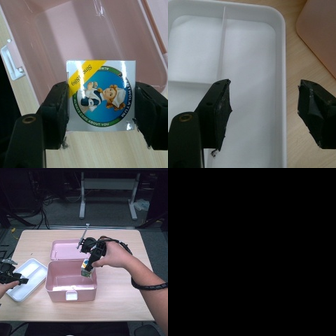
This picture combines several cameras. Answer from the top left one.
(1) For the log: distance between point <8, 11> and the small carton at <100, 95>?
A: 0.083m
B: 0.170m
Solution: B
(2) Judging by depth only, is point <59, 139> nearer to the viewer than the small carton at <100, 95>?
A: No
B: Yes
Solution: B
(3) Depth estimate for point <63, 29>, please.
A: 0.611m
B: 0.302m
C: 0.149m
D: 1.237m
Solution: B
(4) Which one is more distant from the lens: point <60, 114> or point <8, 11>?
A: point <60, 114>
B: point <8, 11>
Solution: B
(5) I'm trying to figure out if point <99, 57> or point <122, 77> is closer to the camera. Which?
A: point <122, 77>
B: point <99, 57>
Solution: A
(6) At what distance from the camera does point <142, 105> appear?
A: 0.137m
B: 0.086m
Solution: B
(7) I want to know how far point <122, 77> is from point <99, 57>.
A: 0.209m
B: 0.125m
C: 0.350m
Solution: A
